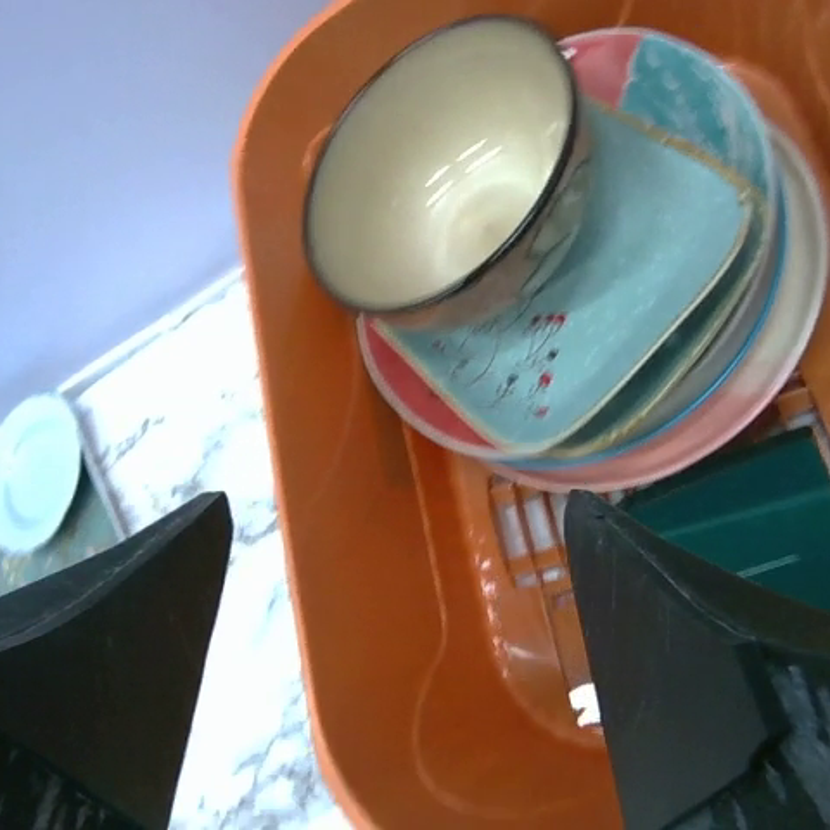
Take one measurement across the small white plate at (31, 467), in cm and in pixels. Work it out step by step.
Actual size ≈ 14.9 cm
Edges: (15, 554), (47, 395)
Size in the image = √((47 − 15)² + (554 − 395)²) = 162 px
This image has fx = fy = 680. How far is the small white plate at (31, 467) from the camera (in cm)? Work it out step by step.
Distance from the camera = focal length × actual size ÷ size in the image = 680 × 14.9 ÷ 162 = 62.5 cm
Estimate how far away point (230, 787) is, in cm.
48.0
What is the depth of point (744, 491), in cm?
26.4
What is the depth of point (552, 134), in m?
0.252
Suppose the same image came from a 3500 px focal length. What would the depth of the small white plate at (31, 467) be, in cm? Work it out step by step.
Distance from the camera = focal length × actual size ÷ size in the image = 3500 × 14.9 ÷ 162 = 321.9 cm
